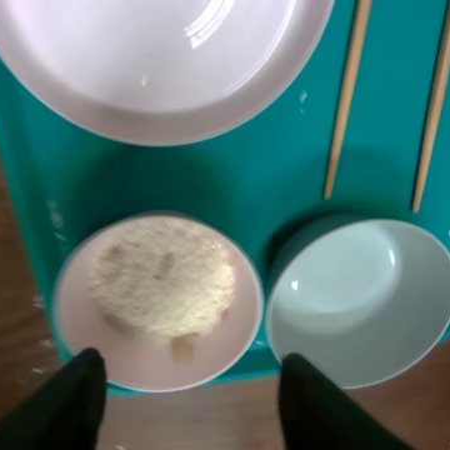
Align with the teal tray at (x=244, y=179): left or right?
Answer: right
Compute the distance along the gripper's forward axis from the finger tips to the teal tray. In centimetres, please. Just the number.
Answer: 17.7
